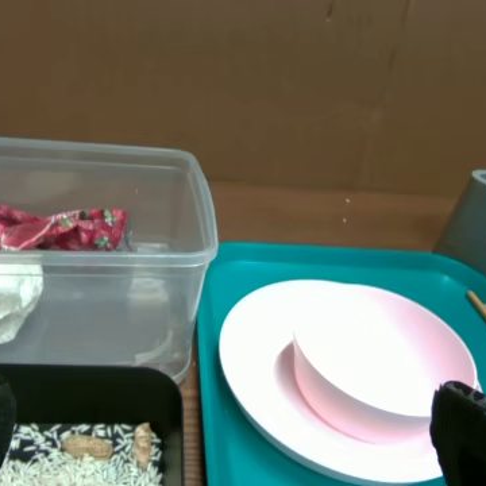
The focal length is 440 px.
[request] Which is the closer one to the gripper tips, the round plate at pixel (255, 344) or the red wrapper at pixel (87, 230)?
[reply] I'd say the round plate.
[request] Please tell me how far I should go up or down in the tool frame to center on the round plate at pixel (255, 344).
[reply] Go 13.8 cm down.
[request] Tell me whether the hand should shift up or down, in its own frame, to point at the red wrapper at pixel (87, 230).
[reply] It's down.
